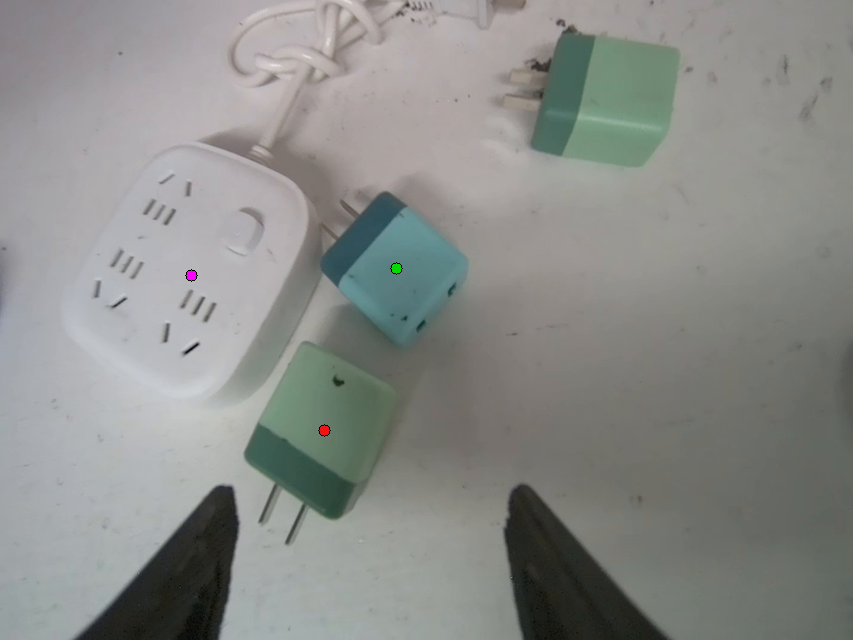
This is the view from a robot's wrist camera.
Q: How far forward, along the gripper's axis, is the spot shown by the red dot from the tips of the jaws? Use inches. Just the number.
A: 1.6
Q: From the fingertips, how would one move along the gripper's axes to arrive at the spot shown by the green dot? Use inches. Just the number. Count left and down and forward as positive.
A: [-0.4, -0.8, 2.9]
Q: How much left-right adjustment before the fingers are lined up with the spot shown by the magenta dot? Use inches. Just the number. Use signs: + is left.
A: 2.8
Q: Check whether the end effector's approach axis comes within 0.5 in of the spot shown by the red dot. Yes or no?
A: No
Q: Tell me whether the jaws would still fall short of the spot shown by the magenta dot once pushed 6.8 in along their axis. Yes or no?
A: No
